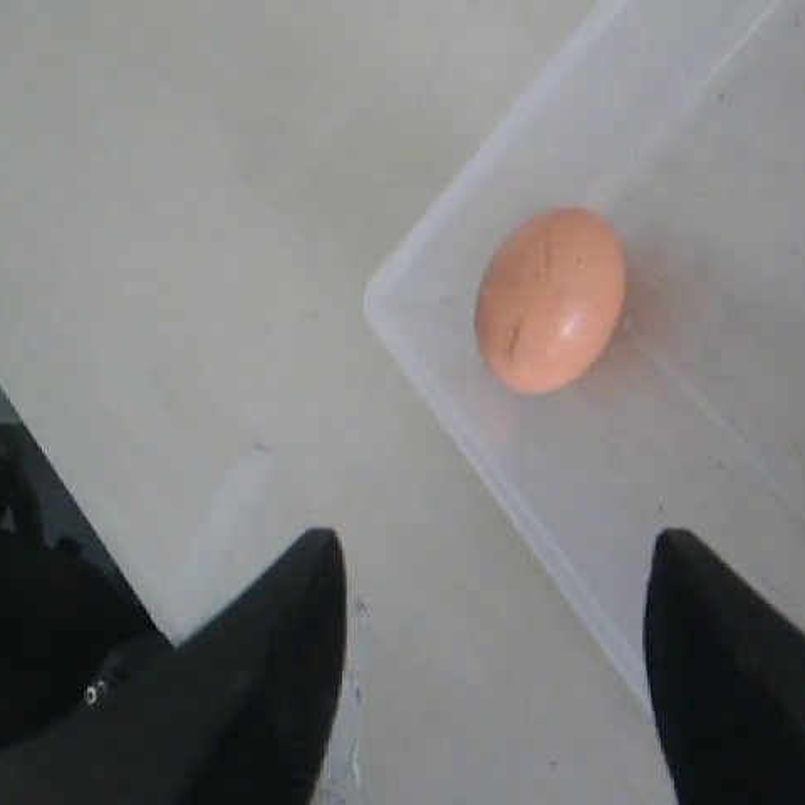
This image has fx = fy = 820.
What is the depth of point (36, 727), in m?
0.444
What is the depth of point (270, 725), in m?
0.085
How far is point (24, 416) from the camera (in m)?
0.452
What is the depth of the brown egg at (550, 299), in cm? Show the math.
Real span ≈ 5.5 cm
Endpoints: (527, 392), (574, 207)
Span in the image = sqrt((574 - 527)^2 + (392 - 207)^2) = 191 px
Distance = focal length * real span / span in the image = 820 * 5.5 / 191 = 23.6 cm
